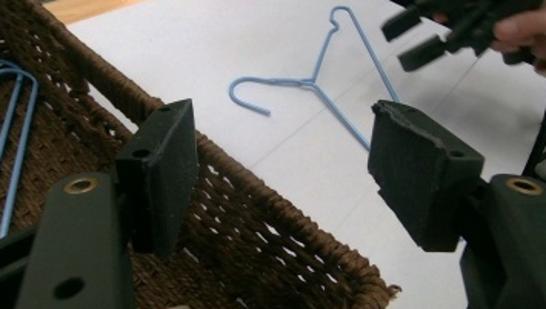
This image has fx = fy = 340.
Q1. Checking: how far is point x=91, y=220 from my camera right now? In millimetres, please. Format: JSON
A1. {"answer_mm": 64}

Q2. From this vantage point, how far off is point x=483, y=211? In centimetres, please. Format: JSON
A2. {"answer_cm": 7.5}

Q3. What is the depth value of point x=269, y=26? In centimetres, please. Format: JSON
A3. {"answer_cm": 46.3}

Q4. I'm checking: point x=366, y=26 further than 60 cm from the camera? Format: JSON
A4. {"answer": false}

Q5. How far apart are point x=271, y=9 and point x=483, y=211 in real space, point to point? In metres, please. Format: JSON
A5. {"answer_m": 0.478}

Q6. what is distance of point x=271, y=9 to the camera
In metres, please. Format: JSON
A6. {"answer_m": 0.493}

